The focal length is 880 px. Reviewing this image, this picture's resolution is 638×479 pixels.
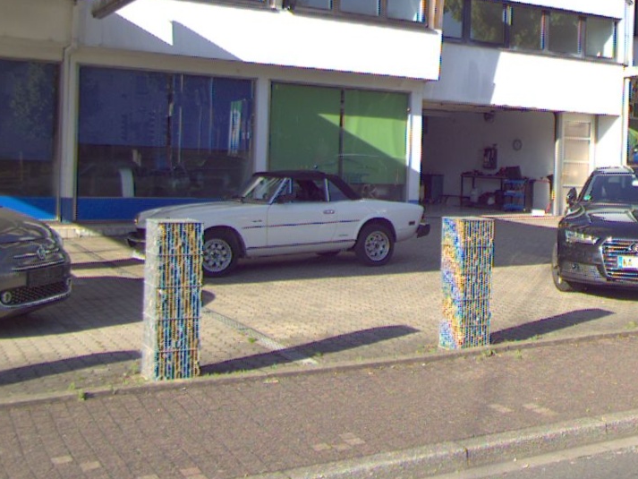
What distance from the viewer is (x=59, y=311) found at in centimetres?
846

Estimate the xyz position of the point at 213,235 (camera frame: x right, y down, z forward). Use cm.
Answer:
(-127, -6, 1119)

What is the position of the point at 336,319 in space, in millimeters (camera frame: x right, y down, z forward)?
(169, 671, 7872)

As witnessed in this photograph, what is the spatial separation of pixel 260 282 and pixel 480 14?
1779 cm

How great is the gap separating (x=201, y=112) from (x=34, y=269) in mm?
10289

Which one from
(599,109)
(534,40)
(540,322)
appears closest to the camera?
(540,322)

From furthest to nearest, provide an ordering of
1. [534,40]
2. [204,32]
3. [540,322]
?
[534,40], [204,32], [540,322]

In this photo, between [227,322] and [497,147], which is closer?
[227,322]

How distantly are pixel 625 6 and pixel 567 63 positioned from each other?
2440mm

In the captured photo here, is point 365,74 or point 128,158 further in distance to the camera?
point 365,74

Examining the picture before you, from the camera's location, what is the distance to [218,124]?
17941 mm

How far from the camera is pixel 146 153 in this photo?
56.9 ft

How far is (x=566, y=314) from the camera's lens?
8149 mm

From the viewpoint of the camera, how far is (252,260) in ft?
39.9

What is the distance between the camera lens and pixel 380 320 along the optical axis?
311 inches

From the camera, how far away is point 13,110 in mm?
16304

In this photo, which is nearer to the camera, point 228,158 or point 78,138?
point 78,138

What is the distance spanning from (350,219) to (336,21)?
23.1 feet

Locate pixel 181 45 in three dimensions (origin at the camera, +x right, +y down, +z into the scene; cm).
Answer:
(-253, -348, 1667)

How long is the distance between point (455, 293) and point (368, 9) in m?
12.4

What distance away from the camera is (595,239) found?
887 centimetres

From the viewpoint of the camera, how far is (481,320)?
697 centimetres

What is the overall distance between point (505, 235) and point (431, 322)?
28.1 feet
